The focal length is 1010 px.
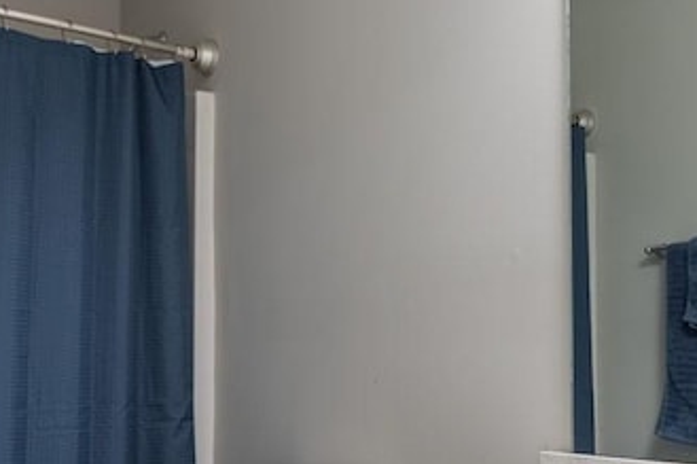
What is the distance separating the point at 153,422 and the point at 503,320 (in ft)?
3.70

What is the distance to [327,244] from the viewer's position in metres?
2.17

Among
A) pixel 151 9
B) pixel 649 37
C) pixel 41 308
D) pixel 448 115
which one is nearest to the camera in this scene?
pixel 649 37

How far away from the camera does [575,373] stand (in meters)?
1.60

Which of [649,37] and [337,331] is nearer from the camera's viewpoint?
[649,37]

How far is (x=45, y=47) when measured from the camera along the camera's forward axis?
2.46 meters

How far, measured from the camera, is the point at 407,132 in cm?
196

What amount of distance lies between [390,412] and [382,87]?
25.3 inches

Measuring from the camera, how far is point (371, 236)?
80.3 inches

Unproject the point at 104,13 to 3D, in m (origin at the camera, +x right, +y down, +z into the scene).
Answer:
(-0.77, -0.69, 3.29)

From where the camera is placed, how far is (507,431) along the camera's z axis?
169 centimetres

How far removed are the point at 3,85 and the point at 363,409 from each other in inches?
44.9

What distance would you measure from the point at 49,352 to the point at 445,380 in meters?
1.04

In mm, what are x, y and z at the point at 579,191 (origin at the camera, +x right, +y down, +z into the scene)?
(372, -64, 1628)

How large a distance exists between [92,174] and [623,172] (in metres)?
1.40

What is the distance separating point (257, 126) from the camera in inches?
97.4

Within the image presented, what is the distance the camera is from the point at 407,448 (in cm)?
190

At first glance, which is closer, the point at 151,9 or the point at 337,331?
the point at 337,331

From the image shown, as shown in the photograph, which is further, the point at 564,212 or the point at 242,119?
the point at 242,119

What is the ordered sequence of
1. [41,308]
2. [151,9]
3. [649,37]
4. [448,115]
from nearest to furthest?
[649,37]
[448,115]
[41,308]
[151,9]

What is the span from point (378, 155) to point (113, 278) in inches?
32.3

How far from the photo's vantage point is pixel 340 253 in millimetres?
2132

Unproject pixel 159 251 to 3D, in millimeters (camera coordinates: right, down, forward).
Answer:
(-469, 49, 2545)
